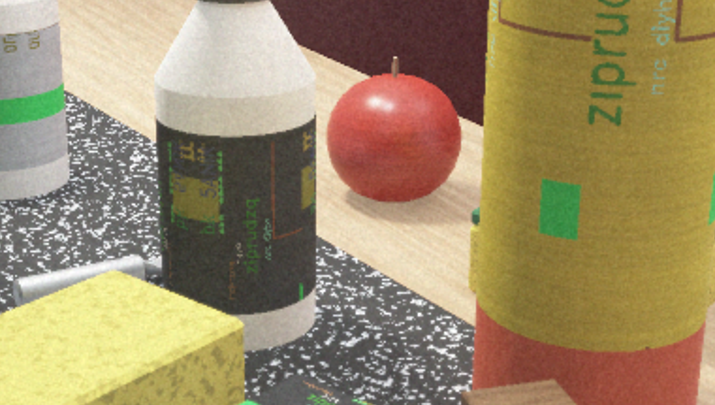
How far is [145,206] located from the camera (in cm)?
61.6

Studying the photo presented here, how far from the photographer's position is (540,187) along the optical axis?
1.250 ft

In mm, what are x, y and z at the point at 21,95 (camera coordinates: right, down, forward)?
(-161, -52, 607)

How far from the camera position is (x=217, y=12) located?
0.45m

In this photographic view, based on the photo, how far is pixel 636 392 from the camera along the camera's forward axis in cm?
39.8

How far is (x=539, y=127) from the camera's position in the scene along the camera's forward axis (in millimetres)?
376

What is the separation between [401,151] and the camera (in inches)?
23.25

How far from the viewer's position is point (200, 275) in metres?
0.47

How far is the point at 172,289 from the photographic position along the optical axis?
0.48 meters

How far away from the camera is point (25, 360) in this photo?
0.38 meters

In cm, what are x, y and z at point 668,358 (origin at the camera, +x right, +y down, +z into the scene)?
(9.7, 4.9, 39.8)

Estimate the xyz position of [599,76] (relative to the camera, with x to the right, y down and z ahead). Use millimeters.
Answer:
(69, -36, 362)
